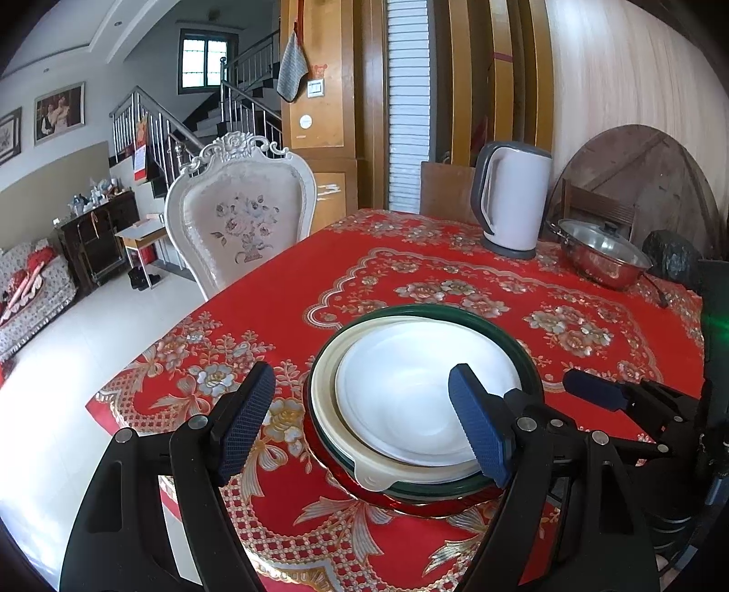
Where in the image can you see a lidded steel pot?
[602,255]

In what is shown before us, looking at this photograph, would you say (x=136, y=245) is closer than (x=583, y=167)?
No

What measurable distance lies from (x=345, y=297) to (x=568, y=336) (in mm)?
343

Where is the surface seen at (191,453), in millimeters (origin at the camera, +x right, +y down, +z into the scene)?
(-48, 44, 60)

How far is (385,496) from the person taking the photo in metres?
0.137

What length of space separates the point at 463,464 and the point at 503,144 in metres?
0.545

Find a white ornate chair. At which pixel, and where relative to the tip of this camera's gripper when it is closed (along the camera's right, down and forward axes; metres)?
(242, 223), offset (-0.356, -0.260, 0.643)

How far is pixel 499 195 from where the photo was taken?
0.510 metres

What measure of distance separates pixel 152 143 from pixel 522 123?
2854mm

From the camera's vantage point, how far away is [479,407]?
0.086 m

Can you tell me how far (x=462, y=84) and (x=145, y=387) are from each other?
50.98 inches

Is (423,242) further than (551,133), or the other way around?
(551,133)

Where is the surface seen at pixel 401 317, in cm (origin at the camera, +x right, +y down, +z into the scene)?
(3.5, 1.6, 24.3)

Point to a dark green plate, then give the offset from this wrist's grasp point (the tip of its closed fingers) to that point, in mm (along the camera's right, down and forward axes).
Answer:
(524, 355), offset (132, 11, 65)

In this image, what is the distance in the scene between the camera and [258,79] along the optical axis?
3.058 meters

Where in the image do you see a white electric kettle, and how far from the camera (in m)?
[513, 205], 0.499 m

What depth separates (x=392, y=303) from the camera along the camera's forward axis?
402mm

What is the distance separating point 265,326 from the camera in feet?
1.179

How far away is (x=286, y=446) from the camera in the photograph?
216 millimetres

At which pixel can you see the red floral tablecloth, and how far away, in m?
(410, 278), 0.467 m

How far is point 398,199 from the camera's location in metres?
1.204

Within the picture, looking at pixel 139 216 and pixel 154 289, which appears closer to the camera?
pixel 154 289

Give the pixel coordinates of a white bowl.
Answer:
(424, 392)
